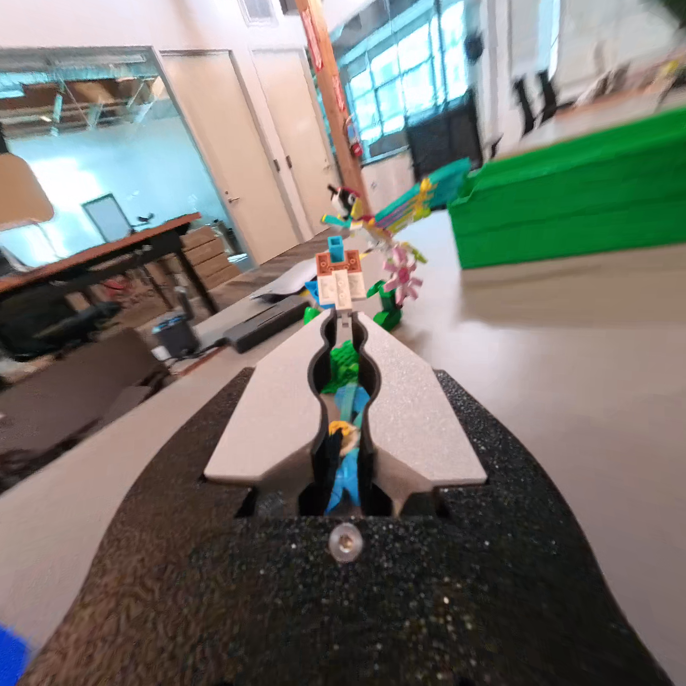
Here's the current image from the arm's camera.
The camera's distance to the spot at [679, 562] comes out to 118 mm.
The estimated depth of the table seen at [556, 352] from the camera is 231 mm.
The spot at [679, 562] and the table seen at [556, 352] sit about 144 mm from each other.
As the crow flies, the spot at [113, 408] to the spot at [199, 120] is 4306 mm.
